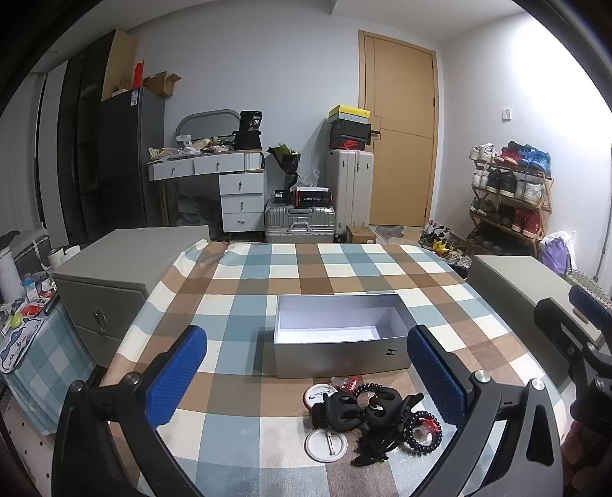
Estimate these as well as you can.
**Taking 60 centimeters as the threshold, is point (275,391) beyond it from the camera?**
no

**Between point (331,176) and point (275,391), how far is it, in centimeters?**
approx. 183.5 centimeters

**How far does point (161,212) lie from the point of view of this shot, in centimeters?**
approx. 178.2 centimeters

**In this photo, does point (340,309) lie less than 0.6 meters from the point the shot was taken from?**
yes

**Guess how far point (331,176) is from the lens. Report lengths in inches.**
approx. 73.0 inches

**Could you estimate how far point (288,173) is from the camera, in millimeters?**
approx. 1926 millimeters

